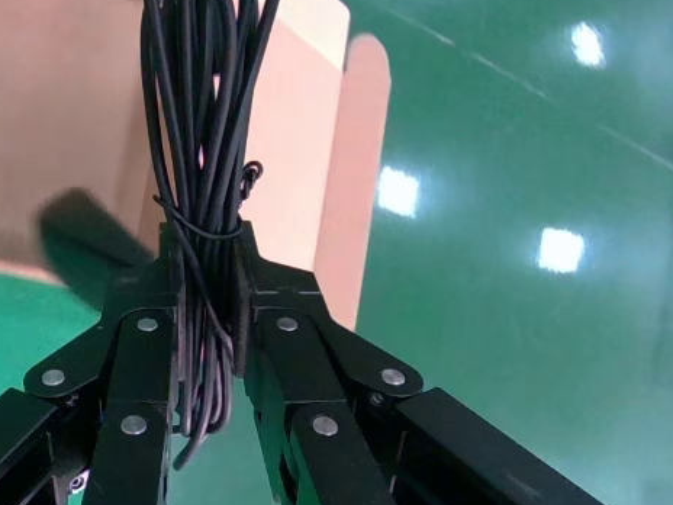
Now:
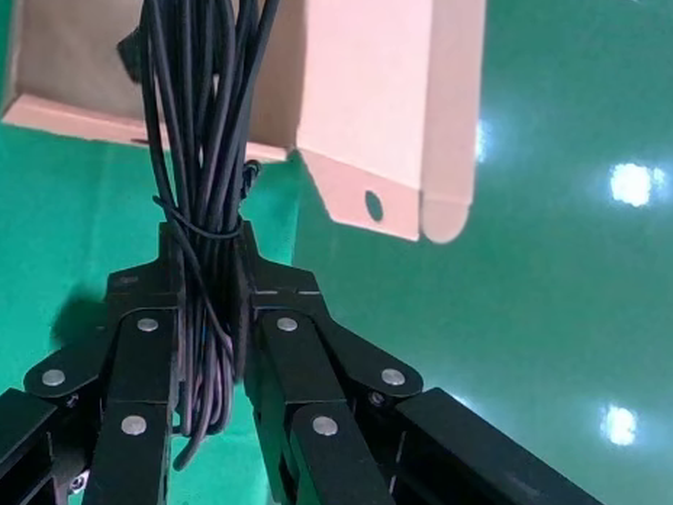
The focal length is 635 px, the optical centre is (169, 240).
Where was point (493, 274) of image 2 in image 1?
hidden
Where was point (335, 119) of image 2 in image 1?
hidden
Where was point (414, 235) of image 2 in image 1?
hidden
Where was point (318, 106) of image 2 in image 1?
hidden
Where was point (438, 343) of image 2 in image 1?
hidden
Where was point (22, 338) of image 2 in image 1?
out of view
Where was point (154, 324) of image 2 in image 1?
on the gripper
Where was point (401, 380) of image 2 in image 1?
on the gripper
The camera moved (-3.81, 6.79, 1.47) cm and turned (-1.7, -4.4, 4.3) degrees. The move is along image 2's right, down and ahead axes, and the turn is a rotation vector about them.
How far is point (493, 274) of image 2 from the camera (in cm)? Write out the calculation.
Match in image 1: hidden, so can't triangulate
Depth ≈ 52.6 cm
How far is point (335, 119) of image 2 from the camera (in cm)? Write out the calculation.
Match in image 1: hidden, so can't triangulate
Depth ≈ 43.3 cm
